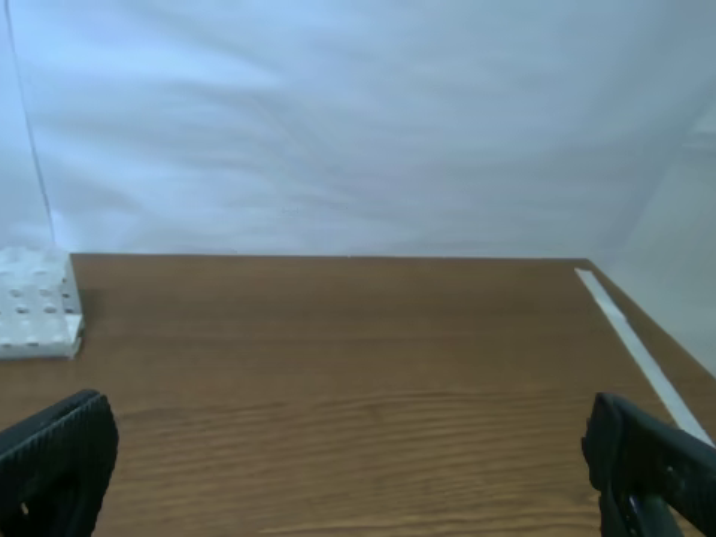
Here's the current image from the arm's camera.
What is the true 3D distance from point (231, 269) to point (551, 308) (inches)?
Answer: 16.6
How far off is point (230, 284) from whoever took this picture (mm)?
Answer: 593
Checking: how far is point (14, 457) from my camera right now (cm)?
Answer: 7.1
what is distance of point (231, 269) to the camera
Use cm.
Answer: 62.1
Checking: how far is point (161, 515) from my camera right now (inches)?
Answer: 13.7
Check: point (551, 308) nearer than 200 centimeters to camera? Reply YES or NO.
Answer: YES.
